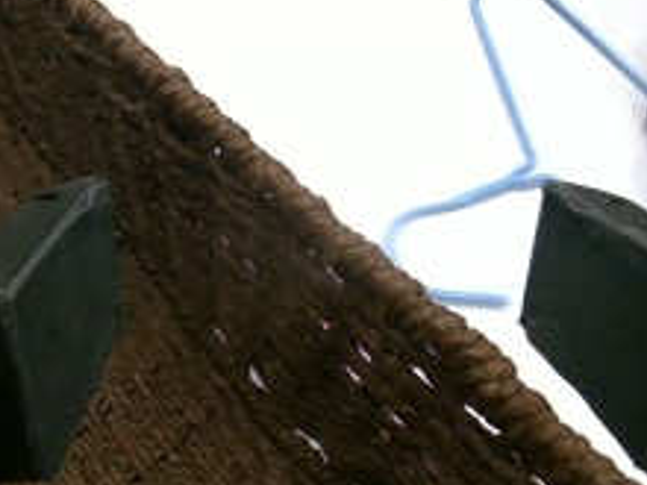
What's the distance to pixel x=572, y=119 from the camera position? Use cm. That's 35.0 centimeters.
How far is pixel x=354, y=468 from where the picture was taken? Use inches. Somewhere near 7.7 inches.
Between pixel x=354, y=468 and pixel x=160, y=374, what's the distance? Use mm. Close to 80 millimeters.
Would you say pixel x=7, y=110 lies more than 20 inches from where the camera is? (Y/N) N
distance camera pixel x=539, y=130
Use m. Somewhere near 0.341 meters.
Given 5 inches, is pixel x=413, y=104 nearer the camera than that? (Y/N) N
